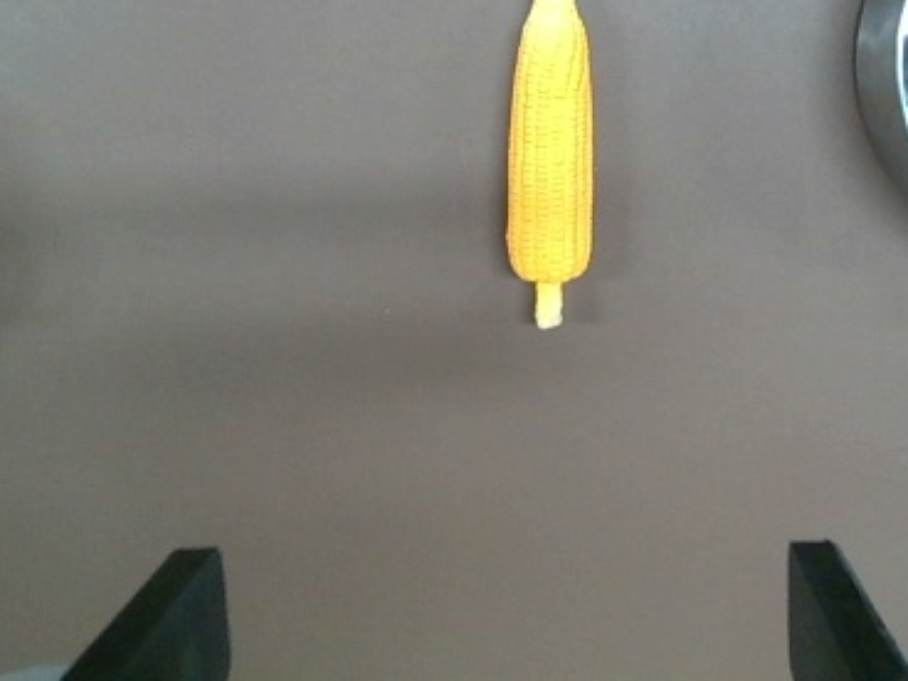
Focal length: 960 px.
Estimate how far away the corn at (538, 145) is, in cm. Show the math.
Actual span ≈ 4.5 cm
Edge pixels: (509, 145), (590, 147)
Apparent span = √((590 − 509)² + (147 − 145)²) = 81 px
Distance = focal length × actual span / apparent span = 960 × 4.5 / 81 = 53.3 cm
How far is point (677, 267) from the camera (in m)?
0.59
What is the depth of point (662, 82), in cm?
56.9
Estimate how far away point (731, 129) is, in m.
0.57
